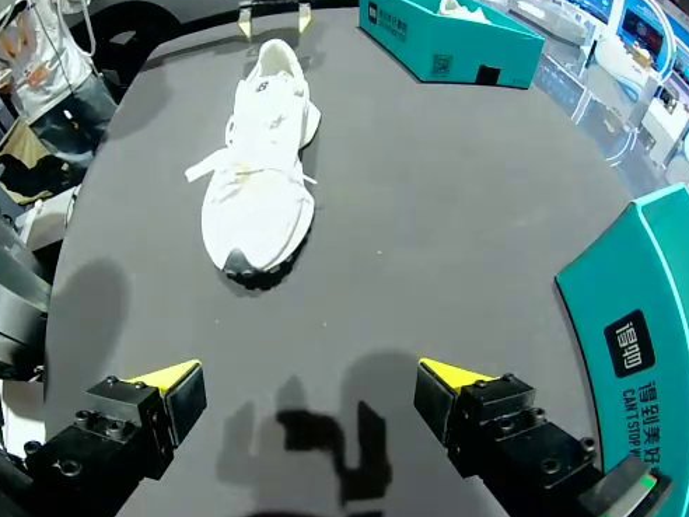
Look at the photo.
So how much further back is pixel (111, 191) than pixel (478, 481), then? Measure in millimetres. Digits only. 146
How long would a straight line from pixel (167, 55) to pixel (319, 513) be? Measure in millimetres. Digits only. 1028
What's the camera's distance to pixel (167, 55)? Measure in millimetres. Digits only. 597
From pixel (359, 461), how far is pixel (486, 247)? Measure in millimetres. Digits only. 243
